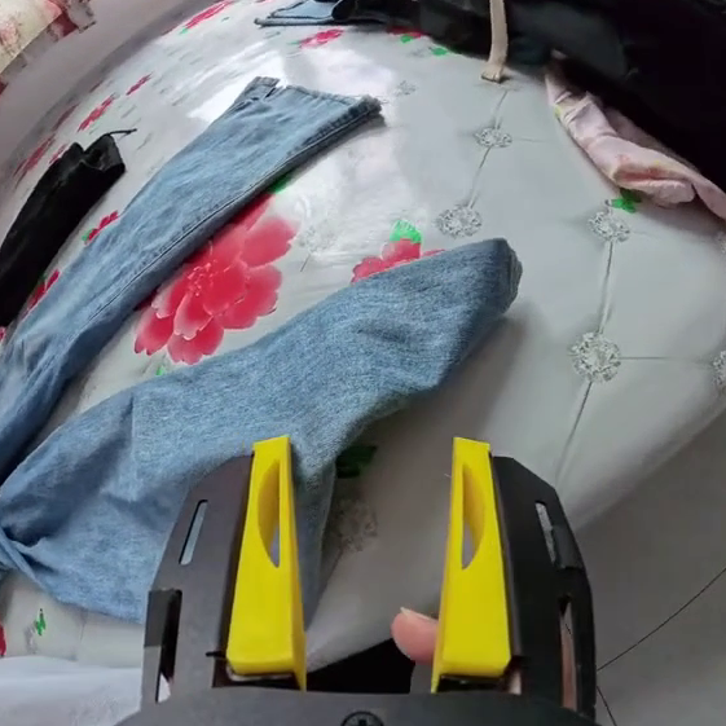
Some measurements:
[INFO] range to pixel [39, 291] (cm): 47.4
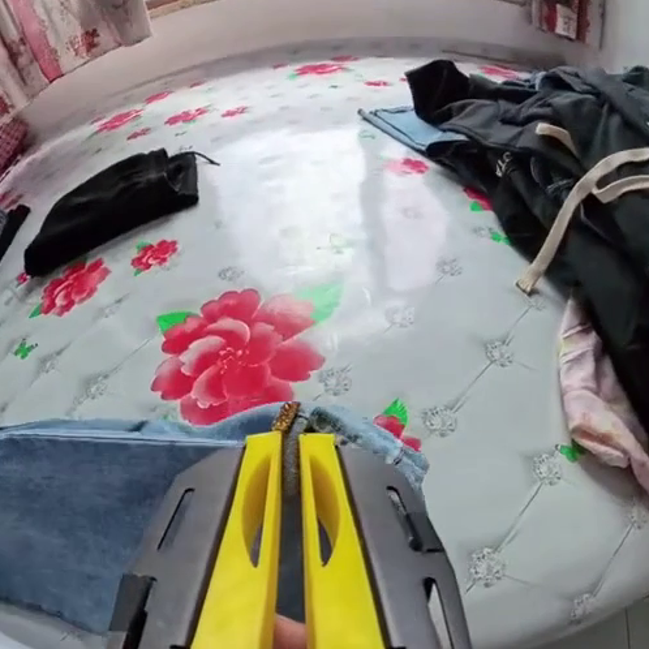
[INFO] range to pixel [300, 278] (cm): 49.1
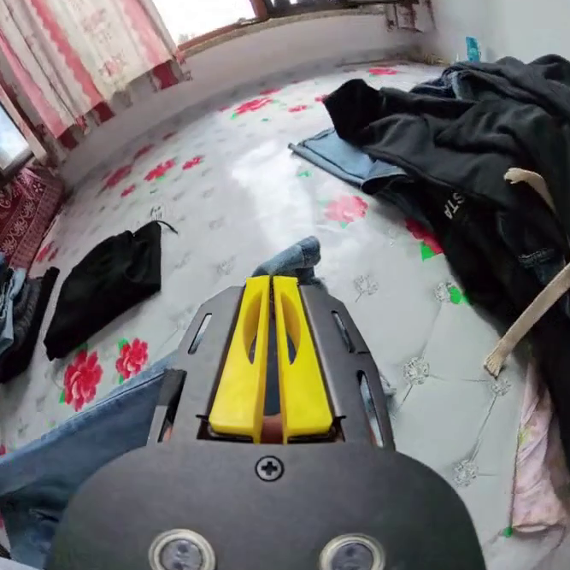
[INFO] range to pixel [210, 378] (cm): 7.0
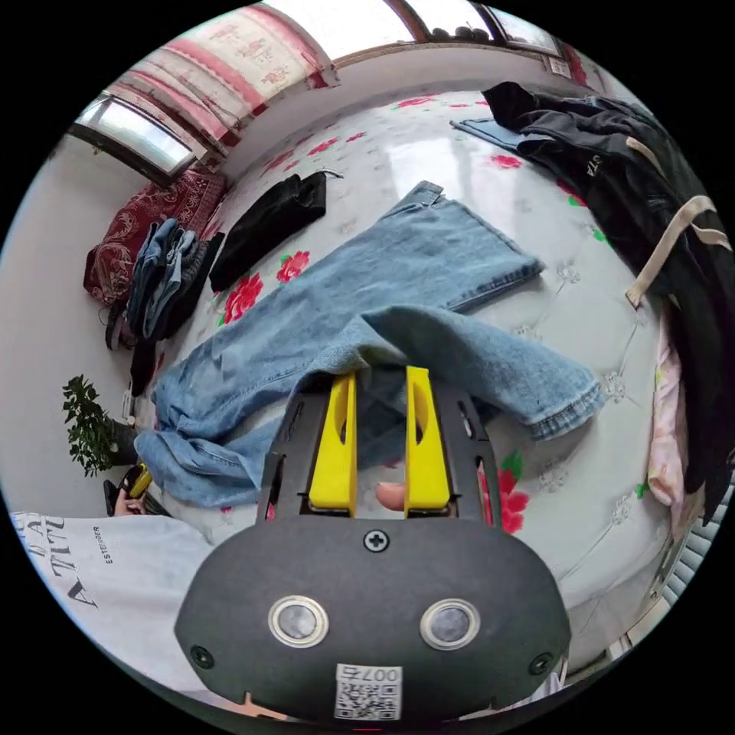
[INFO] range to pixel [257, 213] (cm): 39.5
